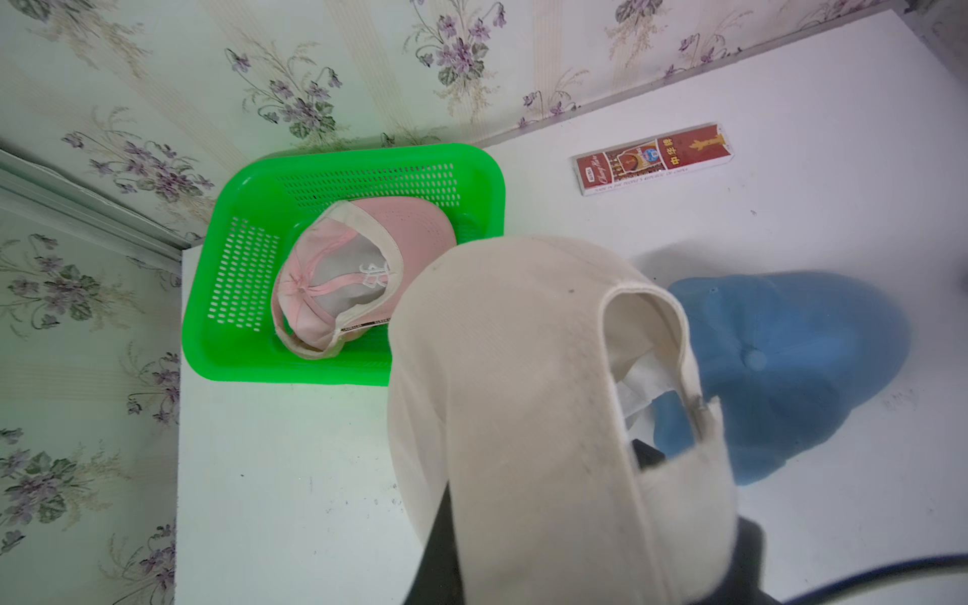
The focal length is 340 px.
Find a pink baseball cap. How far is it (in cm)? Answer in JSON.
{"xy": [371, 242], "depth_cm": 47.0}
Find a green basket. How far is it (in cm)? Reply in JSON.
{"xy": [274, 198], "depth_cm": 47.7}
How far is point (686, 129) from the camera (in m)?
0.464
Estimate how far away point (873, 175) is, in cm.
41.3
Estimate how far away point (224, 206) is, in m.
0.439
